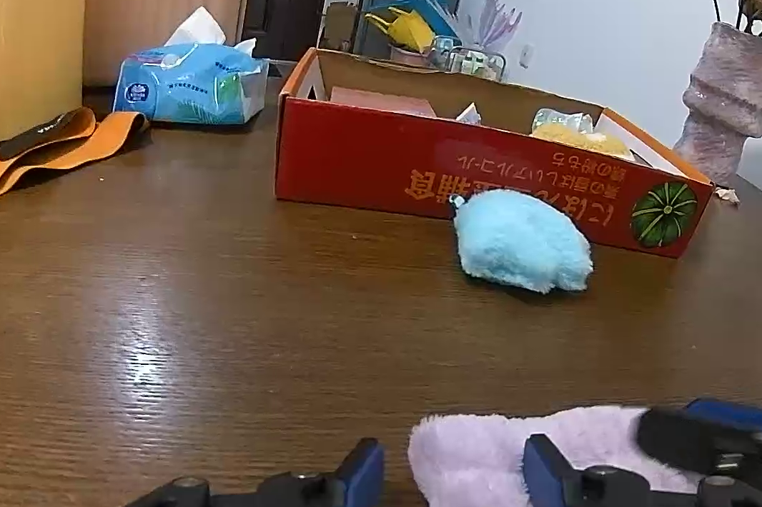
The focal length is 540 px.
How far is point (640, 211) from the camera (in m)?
0.38
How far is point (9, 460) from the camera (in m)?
0.14
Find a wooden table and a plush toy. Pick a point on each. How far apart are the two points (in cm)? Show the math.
Wooden table: pixel (173, 307), depth ≈ 22.4 cm
Plush toy: pixel (523, 243), depth ≈ 29.2 cm
Difference across the image ≈ 17.3 cm
Depth difference = 29.2 - 22.4 = 6.8 cm
Total distance = √(difference across the image² + depth difference²) = √(17.3² + 6.8²) = 18.6 cm
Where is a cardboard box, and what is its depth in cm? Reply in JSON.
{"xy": [459, 157], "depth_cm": 33.3}
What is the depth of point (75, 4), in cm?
32.5
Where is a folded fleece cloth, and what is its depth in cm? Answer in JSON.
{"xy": [487, 485], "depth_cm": 14.1}
